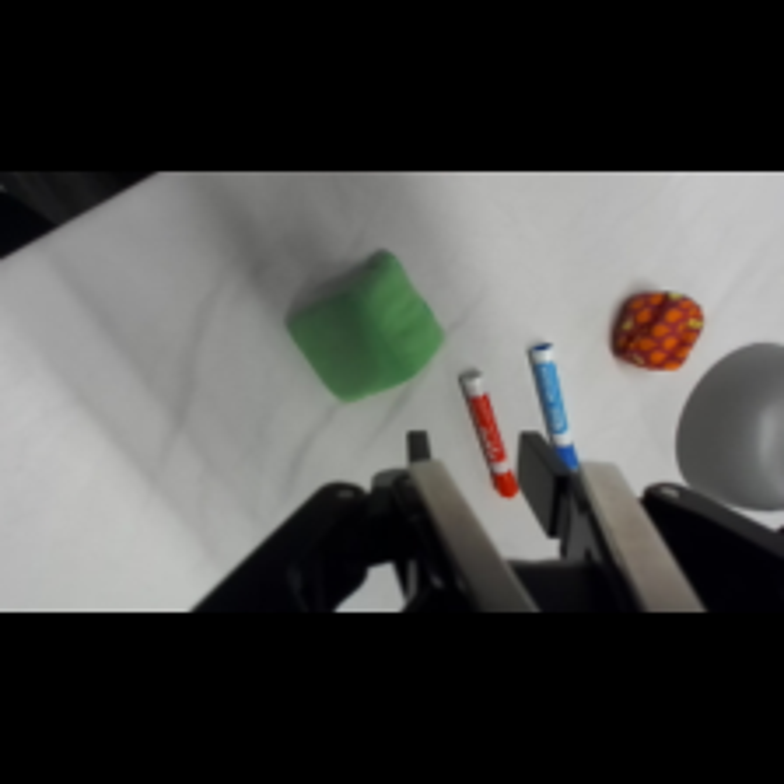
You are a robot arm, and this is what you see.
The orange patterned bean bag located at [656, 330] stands 5 centimetres high.
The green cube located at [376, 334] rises 4 centimetres from the work surface.
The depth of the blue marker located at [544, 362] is 36 centimetres.
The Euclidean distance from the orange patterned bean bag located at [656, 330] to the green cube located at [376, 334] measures 23 centimetres.
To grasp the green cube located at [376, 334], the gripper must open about 10 centimetres.
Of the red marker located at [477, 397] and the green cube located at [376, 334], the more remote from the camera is the red marker.
